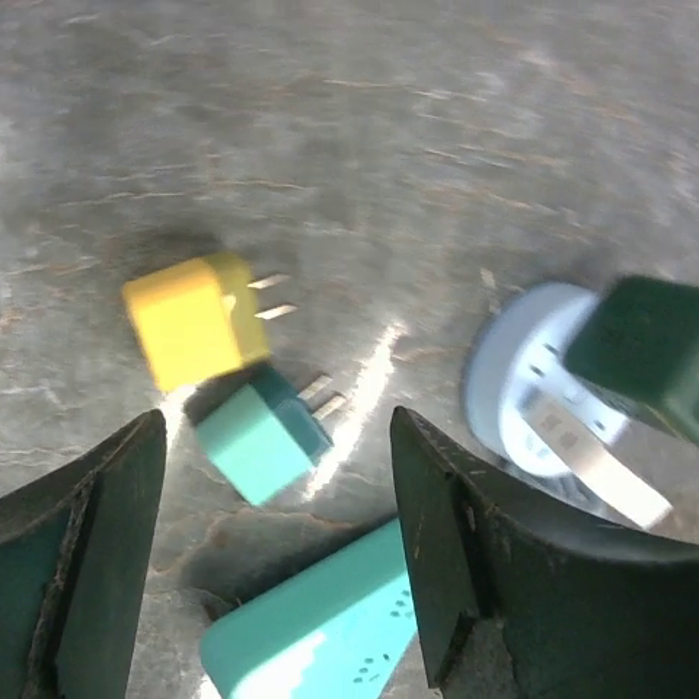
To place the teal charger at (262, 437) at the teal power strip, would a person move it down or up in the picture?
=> down
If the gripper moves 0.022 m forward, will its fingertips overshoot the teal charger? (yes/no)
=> no
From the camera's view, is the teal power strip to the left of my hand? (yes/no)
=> no
